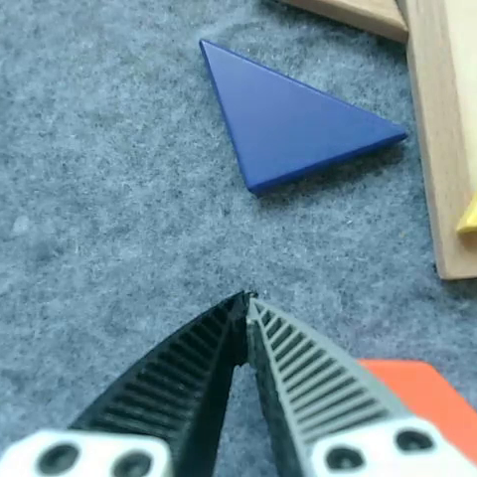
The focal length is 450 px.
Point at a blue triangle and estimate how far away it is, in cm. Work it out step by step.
Pixel: (289, 124)
Edges: (257, 192), (305, 84)
Span in pixels = sqrt((305 - 257)**2 + (192 - 84)**2) = 118 px
Physical span ~ 3.2 cm
Distance from the camera = focal length * physical span / span in pixels = 450 * 3.2 / 118 = 12.2 cm
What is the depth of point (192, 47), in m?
0.139
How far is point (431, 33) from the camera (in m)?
0.122
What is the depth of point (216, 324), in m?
0.111
